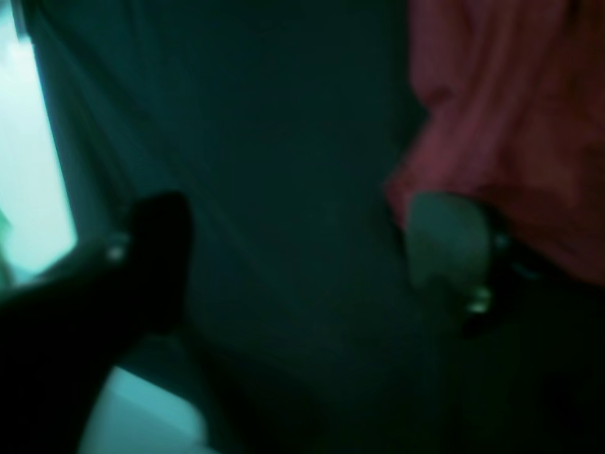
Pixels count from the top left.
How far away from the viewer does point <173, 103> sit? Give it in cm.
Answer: 28.2 cm
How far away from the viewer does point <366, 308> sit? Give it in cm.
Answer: 26.8 cm
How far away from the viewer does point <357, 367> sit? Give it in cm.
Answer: 29.7 cm
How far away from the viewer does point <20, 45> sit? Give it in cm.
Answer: 35.1 cm
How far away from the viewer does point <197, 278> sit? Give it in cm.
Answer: 35.3 cm
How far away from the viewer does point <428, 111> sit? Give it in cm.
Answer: 19.5 cm
